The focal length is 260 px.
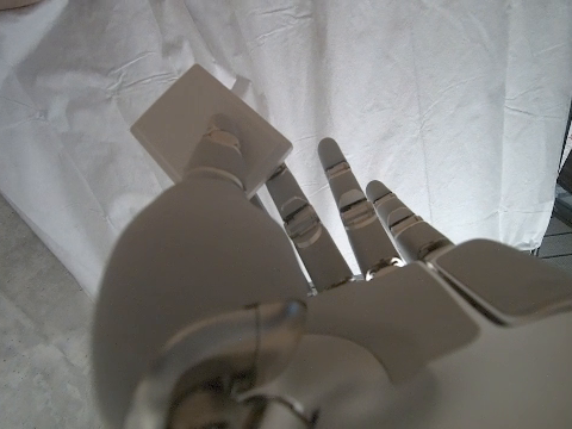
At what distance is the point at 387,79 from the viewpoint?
63.9 centimetres

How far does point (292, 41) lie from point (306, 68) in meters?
0.062

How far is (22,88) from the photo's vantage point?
69.2cm

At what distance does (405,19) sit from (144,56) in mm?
609

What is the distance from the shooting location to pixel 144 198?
2.776 ft

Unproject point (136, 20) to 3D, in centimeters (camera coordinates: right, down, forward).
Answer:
(-34.0, -40.6, 62.9)

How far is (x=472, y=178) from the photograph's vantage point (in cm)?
73.4

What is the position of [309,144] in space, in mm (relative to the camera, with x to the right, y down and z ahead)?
(65, -174, 728)

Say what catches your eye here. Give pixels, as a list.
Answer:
- calculator [169,124]

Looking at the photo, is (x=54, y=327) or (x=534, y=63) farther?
(x=54, y=327)

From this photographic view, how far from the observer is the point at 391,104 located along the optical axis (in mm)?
663

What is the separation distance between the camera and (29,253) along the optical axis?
856mm

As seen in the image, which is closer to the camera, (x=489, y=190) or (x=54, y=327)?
(x=489, y=190)

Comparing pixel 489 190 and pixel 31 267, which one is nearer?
pixel 489 190

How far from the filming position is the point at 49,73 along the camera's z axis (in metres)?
0.677

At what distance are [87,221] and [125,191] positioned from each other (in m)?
0.175

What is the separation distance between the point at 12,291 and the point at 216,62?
2.796 feet

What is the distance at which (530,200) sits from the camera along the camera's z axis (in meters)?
0.758
